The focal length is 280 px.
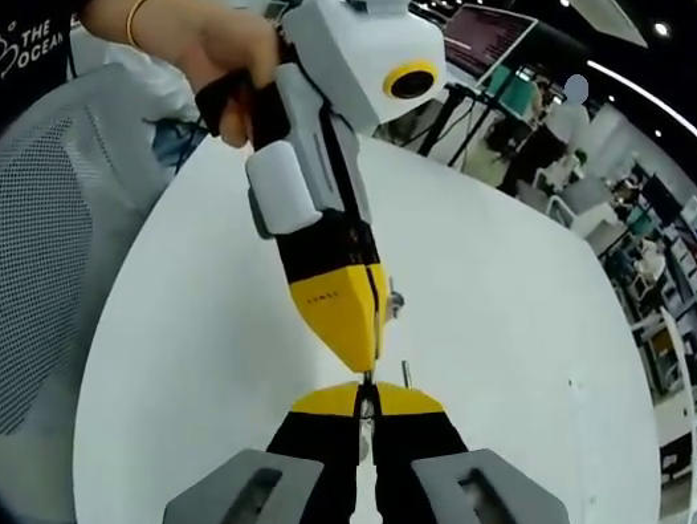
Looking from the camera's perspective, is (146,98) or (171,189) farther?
(146,98)

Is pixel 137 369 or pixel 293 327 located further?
pixel 293 327

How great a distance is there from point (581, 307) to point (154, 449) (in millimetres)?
721

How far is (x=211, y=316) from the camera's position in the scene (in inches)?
8.30

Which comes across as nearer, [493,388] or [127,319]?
[127,319]

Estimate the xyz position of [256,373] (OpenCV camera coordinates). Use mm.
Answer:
(-72, 86, 198)

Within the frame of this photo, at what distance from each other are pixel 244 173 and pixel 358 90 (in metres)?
0.259

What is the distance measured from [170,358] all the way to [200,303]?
0.184 ft

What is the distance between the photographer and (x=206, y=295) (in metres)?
0.220

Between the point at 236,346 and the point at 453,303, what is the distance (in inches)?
9.62

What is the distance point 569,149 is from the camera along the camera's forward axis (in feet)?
5.739

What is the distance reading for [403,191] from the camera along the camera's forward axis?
1.412ft

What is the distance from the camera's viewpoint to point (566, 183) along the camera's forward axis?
8.713 feet

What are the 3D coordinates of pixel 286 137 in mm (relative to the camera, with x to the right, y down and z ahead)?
(-23, -45, 93)

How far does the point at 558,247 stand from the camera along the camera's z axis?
0.577m

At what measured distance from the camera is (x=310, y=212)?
0.096 m

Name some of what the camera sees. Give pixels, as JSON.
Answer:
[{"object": "thin cotter pin", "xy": [365, 382]}]

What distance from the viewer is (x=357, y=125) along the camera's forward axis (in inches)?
5.79
